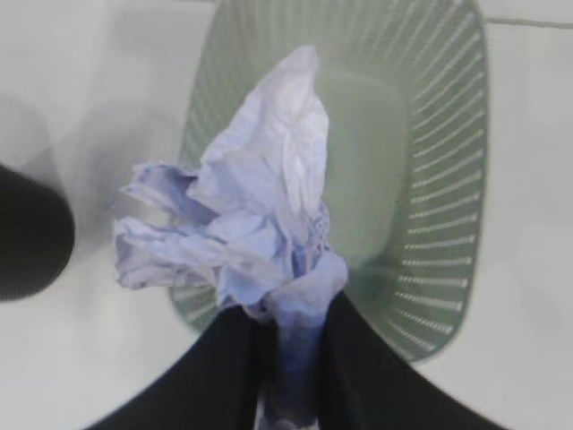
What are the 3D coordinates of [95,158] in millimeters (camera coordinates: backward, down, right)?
(-316, -28, -138)

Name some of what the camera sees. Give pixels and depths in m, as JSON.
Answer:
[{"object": "green basket", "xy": [439, 179], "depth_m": 0.276}]

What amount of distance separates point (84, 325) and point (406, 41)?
0.931ft

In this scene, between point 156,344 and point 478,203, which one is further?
point 156,344

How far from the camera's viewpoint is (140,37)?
13.20 inches

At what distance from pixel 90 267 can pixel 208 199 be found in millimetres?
243

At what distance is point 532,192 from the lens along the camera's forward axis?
1.042 ft

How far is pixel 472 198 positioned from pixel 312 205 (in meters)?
0.177

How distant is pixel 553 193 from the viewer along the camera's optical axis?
317 mm

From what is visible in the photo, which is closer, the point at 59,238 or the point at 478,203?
the point at 478,203

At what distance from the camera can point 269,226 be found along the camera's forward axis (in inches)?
3.44

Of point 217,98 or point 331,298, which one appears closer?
point 331,298

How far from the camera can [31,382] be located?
0.285 metres

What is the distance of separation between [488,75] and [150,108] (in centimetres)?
22.6

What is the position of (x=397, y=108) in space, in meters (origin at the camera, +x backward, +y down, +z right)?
(-0.322, -0.065, 0.080)

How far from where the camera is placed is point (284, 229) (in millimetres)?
87

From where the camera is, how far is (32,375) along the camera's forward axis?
0.939ft

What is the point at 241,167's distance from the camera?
93 mm
